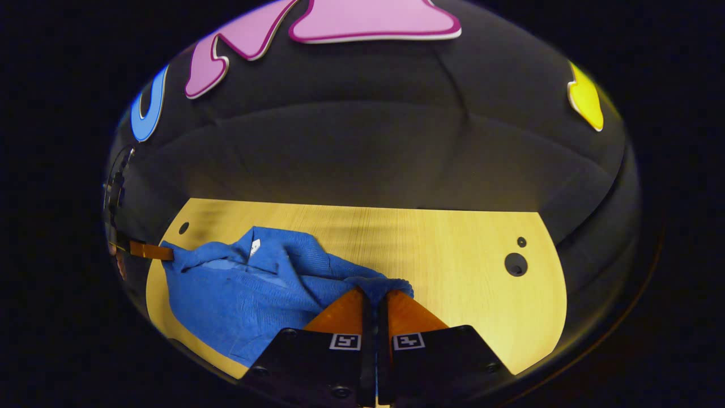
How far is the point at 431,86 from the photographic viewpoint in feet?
0.42

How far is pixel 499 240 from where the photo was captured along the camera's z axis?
26.3 centimetres

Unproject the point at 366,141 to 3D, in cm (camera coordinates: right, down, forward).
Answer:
(0.4, -9.2, 20.8)

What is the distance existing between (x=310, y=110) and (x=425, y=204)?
0.853 ft

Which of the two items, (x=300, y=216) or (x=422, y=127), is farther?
(x=300, y=216)

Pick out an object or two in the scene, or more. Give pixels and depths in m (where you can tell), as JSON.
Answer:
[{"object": "garment", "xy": [238, 289]}, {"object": "table", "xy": [464, 266], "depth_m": 0.241}]

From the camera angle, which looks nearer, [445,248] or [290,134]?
[290,134]

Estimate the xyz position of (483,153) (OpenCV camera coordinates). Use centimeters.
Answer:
(15.8, -8.2, 19.2)

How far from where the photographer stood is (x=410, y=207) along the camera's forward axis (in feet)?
1.10

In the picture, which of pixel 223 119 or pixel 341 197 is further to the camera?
pixel 341 197

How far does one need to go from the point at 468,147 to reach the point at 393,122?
101 millimetres

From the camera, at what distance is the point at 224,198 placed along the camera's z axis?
396mm

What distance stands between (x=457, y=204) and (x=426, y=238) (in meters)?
0.10

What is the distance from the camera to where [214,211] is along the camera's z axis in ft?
1.29

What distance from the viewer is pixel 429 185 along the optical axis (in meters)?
0.27

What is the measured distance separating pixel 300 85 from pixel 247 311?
0.30m

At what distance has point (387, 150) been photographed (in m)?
0.22

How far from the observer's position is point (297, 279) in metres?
0.19
